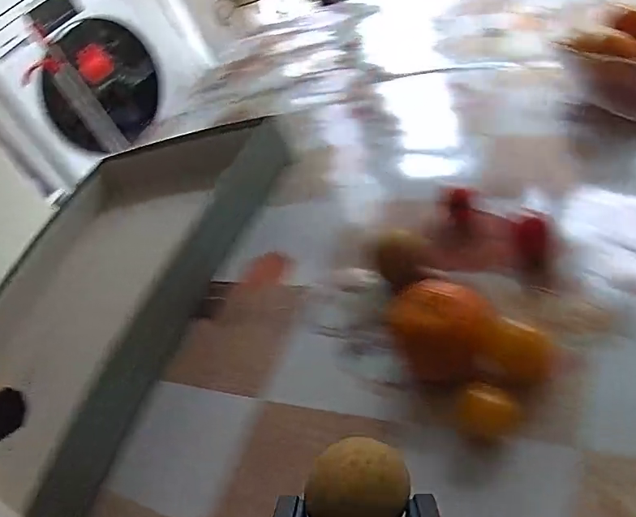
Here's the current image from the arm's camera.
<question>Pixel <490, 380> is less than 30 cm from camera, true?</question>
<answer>yes</answer>
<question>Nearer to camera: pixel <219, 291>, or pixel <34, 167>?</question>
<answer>pixel <219, 291></answer>
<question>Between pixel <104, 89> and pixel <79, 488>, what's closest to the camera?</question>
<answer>pixel <79, 488></answer>
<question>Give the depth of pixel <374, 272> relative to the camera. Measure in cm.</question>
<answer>22</answer>
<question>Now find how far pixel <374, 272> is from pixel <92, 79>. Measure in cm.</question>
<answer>156</answer>
